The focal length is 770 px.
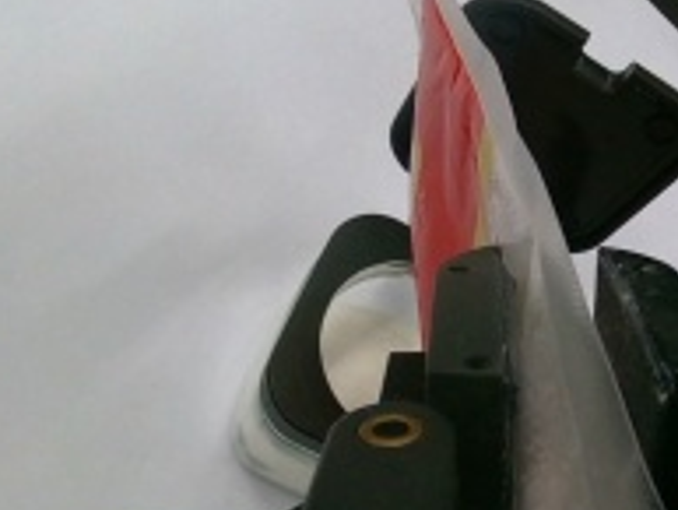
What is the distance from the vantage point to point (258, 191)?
12.75 inches

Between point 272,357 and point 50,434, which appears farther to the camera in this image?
point 50,434

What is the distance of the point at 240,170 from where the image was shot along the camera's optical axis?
326 millimetres

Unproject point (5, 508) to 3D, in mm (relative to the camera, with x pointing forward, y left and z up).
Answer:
(258, 104, -81)

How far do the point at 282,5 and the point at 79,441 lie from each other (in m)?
0.208

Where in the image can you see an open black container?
[335, 346]

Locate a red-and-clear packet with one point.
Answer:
(556, 353)

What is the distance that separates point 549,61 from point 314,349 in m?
0.100

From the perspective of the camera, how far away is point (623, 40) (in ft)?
1.352

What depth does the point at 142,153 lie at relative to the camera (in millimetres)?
319

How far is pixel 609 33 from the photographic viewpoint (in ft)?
1.349

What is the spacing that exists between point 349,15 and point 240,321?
160 millimetres

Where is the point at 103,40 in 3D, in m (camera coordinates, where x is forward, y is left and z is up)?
(0.333, 0.092, 0.086)

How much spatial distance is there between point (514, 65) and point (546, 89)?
10 millimetres

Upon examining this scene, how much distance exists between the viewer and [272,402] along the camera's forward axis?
21.1 centimetres

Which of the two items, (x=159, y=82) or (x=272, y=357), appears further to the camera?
(x=159, y=82)

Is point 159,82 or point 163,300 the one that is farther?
point 159,82

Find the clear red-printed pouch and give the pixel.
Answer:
(476, 198)

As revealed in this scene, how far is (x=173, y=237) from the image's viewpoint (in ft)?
1.010

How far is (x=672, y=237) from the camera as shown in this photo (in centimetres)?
36.7
